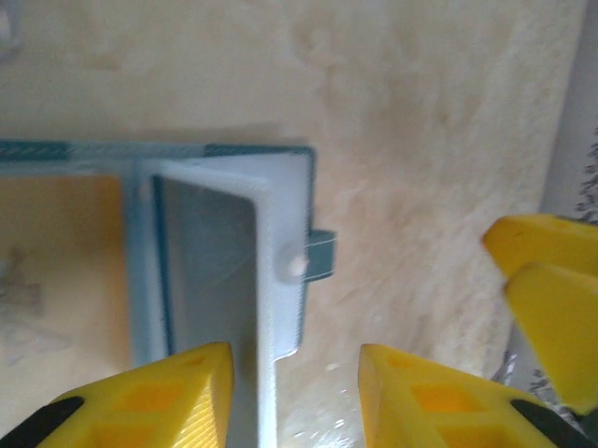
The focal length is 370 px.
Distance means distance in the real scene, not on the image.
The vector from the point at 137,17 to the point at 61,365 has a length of 10.6 centimetres.
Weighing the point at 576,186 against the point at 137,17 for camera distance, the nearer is the point at 137,17.
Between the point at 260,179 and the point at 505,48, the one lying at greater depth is the point at 505,48.
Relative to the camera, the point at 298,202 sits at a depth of 15.6 centimetres.
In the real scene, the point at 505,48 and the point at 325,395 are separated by 32.6 centimetres, point to point.
